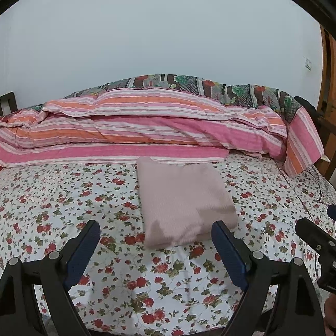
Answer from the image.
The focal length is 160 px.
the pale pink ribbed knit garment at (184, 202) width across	19.8 cm
